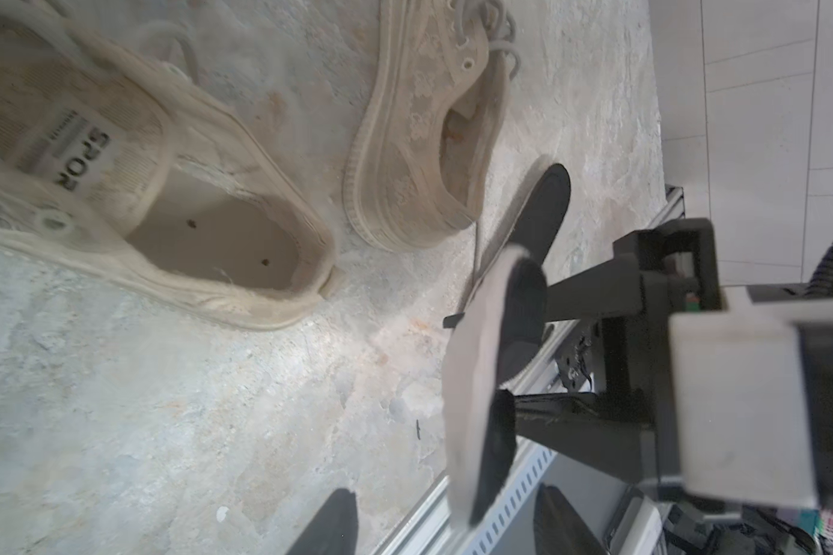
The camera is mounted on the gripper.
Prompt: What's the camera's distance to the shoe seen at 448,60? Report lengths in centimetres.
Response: About 23.9cm

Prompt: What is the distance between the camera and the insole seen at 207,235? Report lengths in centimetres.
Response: About 20.0cm

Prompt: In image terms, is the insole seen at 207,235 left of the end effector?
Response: Yes

